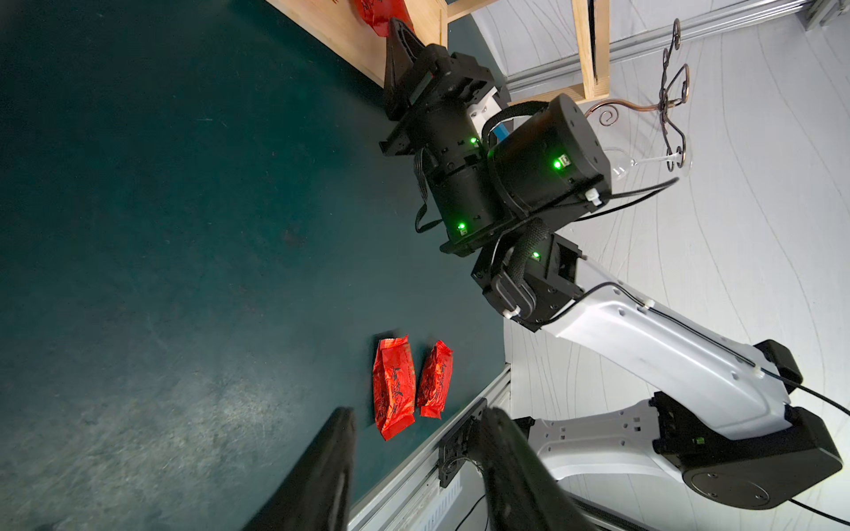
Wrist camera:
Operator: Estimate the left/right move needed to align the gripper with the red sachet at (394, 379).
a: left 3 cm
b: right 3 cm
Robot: a: left 3 cm
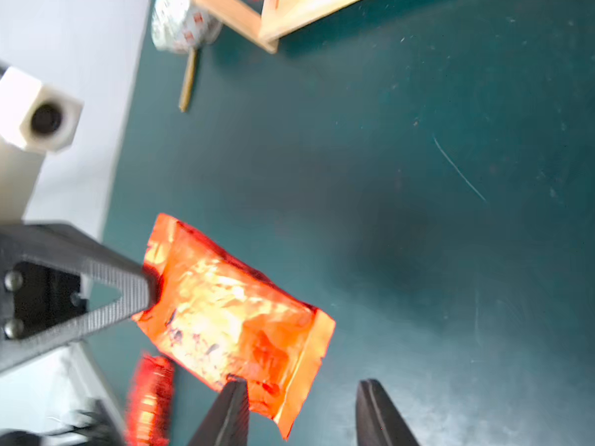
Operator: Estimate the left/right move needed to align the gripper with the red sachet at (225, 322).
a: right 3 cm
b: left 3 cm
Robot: b: left 3 cm
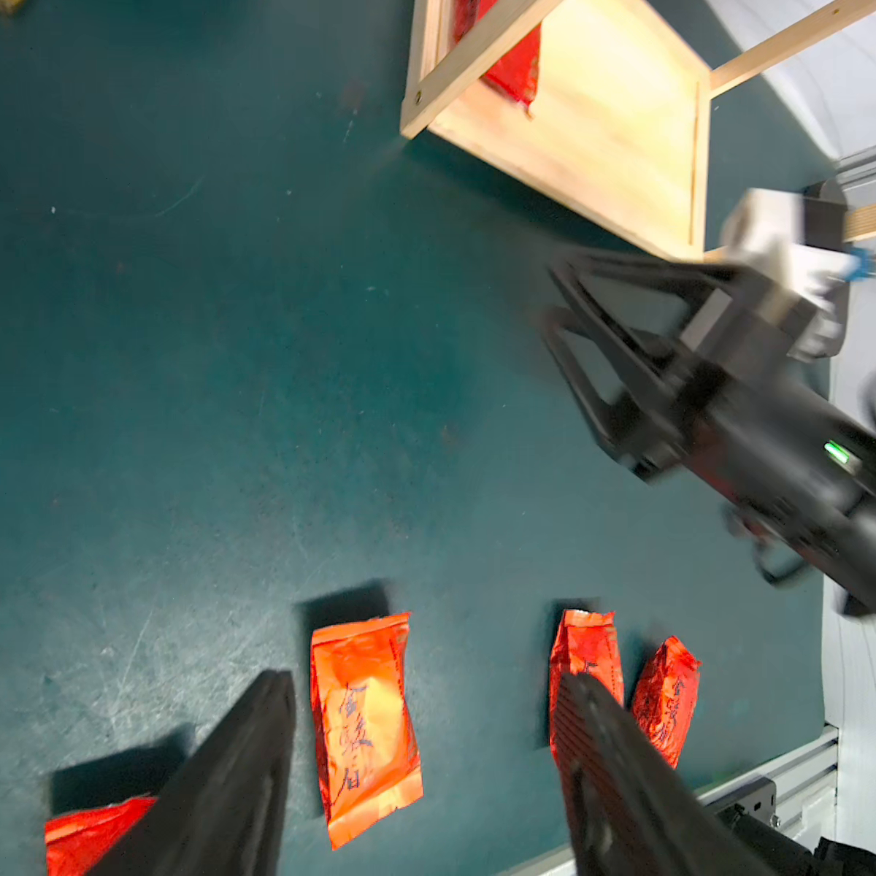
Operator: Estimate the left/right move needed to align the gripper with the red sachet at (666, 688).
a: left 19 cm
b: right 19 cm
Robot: b: right 19 cm
